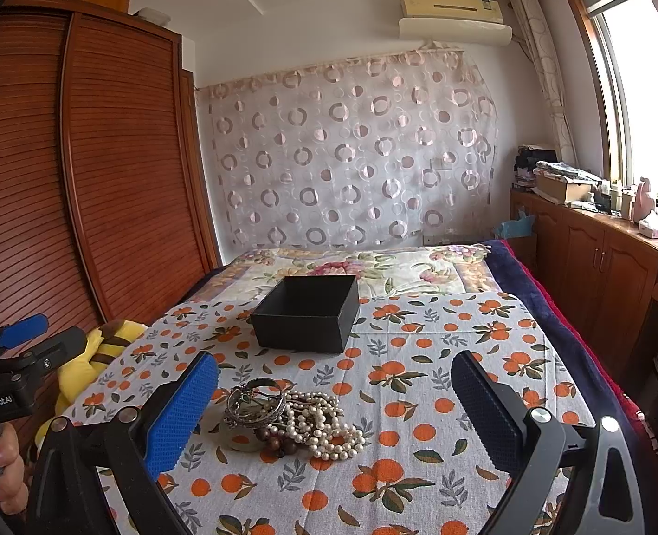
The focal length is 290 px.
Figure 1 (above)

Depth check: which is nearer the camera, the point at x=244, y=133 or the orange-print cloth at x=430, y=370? The nearer one is the orange-print cloth at x=430, y=370.
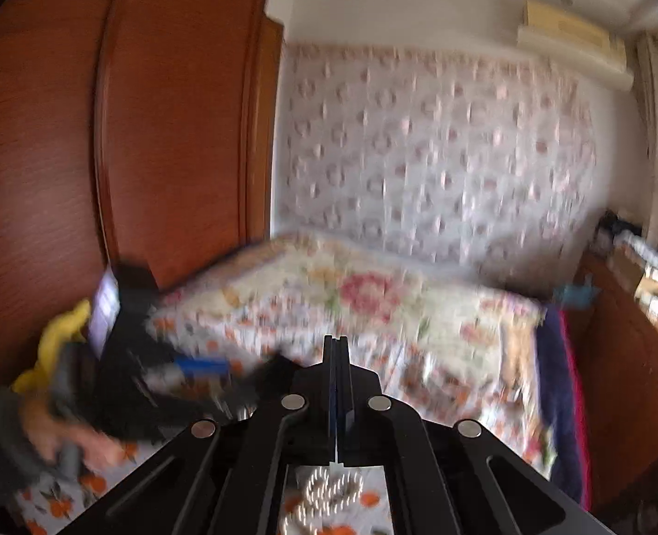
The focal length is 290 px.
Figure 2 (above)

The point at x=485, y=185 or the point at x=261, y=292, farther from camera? Farther: the point at x=485, y=185
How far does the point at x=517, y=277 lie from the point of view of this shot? Its depth is about 1.71 m.
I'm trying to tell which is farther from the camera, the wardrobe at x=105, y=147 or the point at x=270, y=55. Farther: the point at x=270, y=55
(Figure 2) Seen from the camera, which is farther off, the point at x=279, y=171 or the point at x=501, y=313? The point at x=279, y=171, it's more distant.
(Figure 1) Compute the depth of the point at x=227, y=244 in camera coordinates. Roughly 2.44 m.
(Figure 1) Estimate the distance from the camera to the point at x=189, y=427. Close to 0.08 m.
